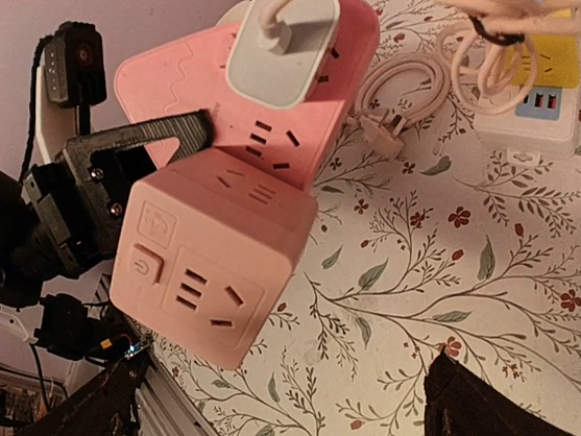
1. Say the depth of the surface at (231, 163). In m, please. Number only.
0.146
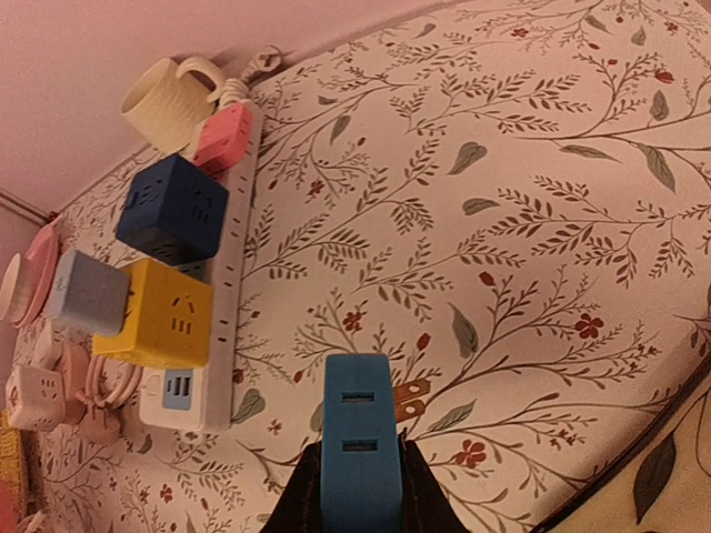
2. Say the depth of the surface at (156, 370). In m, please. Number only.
0.254
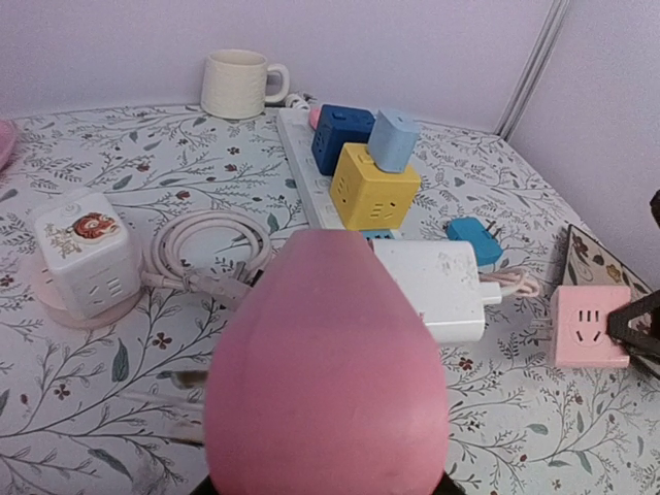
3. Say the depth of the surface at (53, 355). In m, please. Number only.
0.197
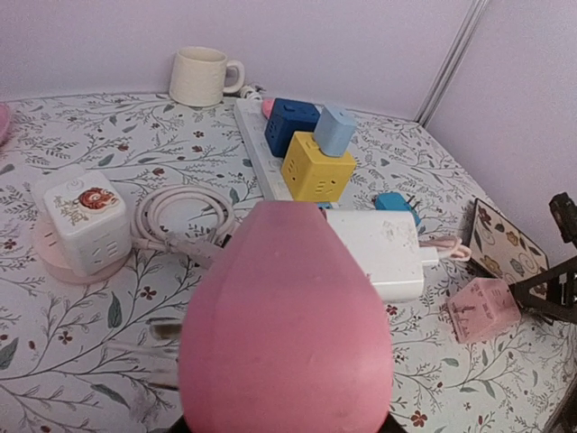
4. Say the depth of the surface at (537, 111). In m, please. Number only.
0.502
